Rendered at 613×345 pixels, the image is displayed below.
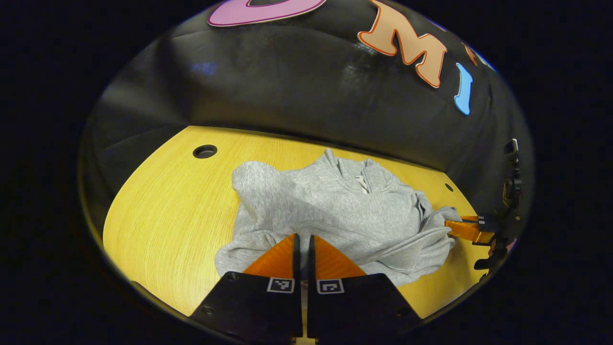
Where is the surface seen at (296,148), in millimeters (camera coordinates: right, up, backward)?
(-23, 71, -341)

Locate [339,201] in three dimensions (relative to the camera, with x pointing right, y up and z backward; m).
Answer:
(0.049, -0.044, -0.224)

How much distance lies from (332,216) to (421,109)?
43.3 centimetres

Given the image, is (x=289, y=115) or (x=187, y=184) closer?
(x=187, y=184)

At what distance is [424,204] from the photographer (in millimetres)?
244

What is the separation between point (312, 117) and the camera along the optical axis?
1.098 feet

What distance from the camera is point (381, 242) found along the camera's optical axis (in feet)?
0.586

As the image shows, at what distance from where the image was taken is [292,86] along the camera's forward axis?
0.273m

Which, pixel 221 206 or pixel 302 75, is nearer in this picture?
pixel 221 206

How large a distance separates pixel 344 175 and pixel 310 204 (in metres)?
0.110

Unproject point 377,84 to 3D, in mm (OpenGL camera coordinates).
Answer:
(166, 245, -271)

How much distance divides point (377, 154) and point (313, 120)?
0.225 metres

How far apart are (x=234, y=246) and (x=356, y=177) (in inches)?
9.71

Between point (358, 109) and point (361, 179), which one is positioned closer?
point (361, 179)

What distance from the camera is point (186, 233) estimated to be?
12.6 centimetres

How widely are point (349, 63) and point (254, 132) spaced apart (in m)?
0.296

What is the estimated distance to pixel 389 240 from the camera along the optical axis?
7.27 inches

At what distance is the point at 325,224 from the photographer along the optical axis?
6.89 inches

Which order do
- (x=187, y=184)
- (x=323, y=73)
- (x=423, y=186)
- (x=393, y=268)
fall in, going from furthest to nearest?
(x=423, y=186) > (x=323, y=73) > (x=187, y=184) > (x=393, y=268)

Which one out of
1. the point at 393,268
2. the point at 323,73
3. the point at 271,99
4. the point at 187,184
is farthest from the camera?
the point at 271,99

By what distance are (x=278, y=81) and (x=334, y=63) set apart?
12.9 cm

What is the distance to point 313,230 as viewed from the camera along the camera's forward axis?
16.0 centimetres

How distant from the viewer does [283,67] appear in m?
0.237
